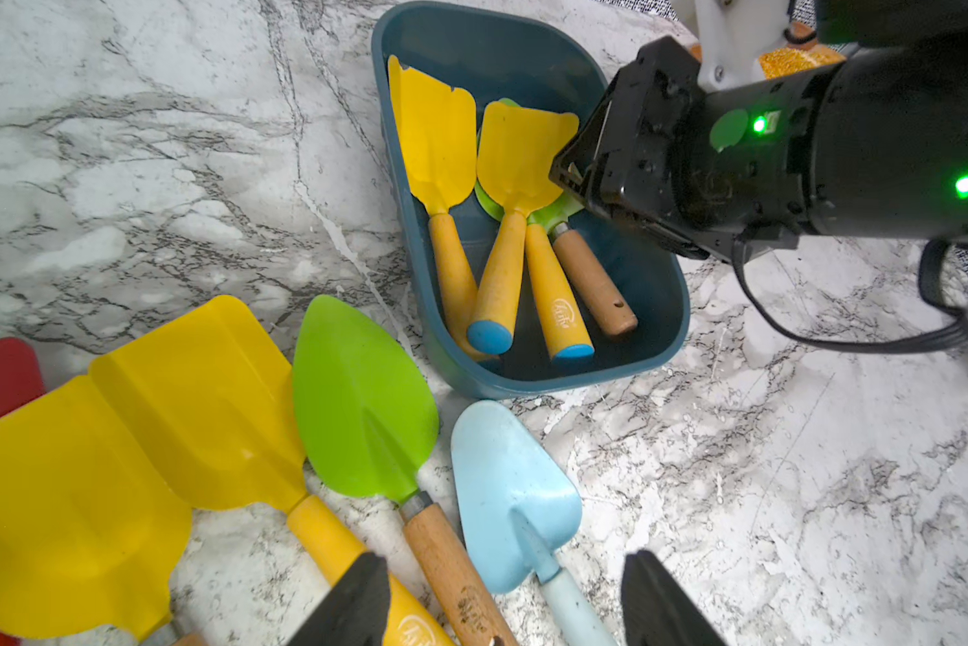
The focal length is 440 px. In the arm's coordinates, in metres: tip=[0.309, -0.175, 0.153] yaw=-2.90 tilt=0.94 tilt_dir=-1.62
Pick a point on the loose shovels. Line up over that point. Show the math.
Loose shovels: pixel (509, 501)
Where the gripper would land: (395, 548)
Error right in the image ≈ 0.059 m
Error up in the image ≈ 0.023 m
Image right, in the arm's axes = (cos(yaw), sin(yaw)) = (cos(-2.90), sin(-2.90)) = (-0.971, -0.239)
Image up, in the arm's axes = (-sin(yaw), cos(yaw)) = (0.239, -0.971)
Move = error right × image right + error up × image up = 0.059 × (-0.971, -0.239) + 0.023 × (0.239, -0.971) = (-0.052, -0.036) m
Target = tip + move = (0.309, -0.175) + (-0.052, -0.036) = (0.257, -0.211) m
Distance to move = √((-0.052)² + (-0.036)²) = 0.063 m
Lined up before the move (within 0.02 m)? 0.063 ≥ 0.02, so no
